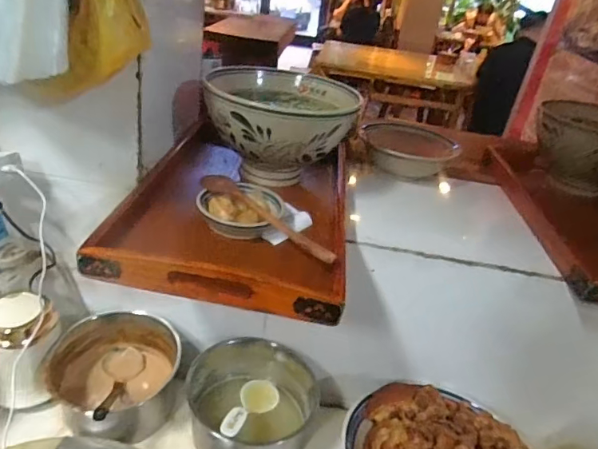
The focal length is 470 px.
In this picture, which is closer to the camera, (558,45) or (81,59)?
(81,59)

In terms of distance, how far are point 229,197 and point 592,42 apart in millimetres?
1352

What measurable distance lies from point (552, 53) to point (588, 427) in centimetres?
135.6

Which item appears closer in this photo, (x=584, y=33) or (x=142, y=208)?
(x=142, y=208)

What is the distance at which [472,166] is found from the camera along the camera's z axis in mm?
979

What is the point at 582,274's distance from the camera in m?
0.586

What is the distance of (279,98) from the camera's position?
75.2 cm

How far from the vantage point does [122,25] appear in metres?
0.458

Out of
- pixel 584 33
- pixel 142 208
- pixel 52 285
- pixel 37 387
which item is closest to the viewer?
pixel 142 208

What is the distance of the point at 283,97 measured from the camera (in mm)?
751

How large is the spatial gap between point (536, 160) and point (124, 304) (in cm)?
78.6

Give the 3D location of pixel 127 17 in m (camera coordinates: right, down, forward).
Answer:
(-0.172, -0.207, 0.459)

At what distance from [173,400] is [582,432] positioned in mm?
566

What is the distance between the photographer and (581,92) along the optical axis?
4.484 ft

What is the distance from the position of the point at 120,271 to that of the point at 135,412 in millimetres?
264

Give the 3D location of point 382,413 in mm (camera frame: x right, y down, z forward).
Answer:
(106, 243, 615)

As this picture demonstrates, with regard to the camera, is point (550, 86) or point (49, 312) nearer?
point (49, 312)

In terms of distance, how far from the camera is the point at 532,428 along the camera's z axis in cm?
69.8

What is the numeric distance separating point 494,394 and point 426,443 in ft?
0.735

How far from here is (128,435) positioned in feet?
2.034

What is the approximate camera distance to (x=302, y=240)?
1.660 feet

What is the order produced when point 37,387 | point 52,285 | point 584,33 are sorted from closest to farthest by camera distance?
point 37,387, point 52,285, point 584,33

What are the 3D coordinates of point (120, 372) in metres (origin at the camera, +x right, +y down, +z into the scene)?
(-0.277, 0.229, 0.707)
